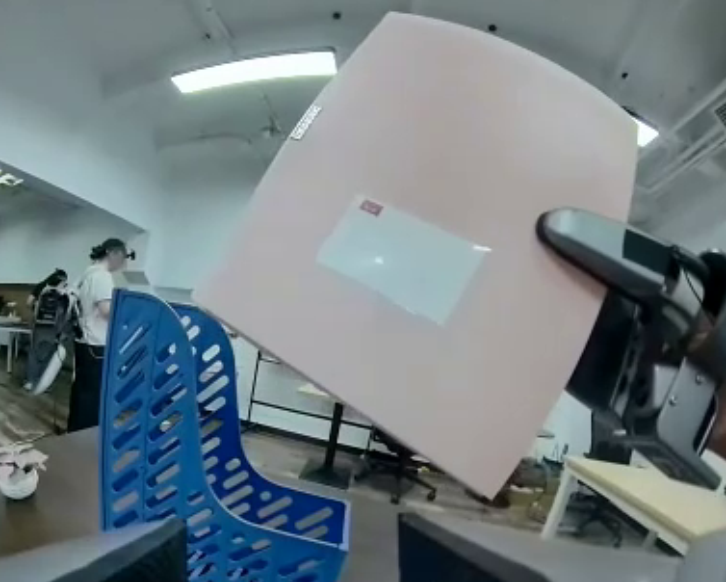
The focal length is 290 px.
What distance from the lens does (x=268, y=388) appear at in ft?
8.560

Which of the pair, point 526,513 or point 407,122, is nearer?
point 407,122

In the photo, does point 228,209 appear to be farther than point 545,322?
Yes

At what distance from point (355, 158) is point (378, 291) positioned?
0.084 meters

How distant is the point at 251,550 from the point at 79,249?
15.248 feet

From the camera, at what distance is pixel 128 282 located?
2930 millimetres

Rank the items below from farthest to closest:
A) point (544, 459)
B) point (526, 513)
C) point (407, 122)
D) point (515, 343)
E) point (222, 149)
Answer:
point (222, 149)
point (544, 459)
point (526, 513)
point (407, 122)
point (515, 343)

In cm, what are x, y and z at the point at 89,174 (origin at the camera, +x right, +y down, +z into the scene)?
(-242.6, -130.7, 203.9)

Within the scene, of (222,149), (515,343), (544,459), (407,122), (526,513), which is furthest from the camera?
(222,149)

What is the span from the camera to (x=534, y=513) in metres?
1.953

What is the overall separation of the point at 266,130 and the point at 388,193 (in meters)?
2.795

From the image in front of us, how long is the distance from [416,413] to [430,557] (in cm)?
8.6

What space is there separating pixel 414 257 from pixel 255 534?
0.239 m

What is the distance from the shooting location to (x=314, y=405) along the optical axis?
8.484ft

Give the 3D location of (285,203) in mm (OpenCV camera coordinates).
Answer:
(-43, -53, 172)

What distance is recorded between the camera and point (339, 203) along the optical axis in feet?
0.570

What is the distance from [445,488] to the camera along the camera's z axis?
220.7cm

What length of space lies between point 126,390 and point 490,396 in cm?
28.0

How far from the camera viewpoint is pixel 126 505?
163 mm

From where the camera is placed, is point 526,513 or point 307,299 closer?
point 307,299

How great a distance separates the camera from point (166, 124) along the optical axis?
2764mm

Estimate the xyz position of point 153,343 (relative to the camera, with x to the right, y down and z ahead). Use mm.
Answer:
(-172, 36, 199)

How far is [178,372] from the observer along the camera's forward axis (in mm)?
193
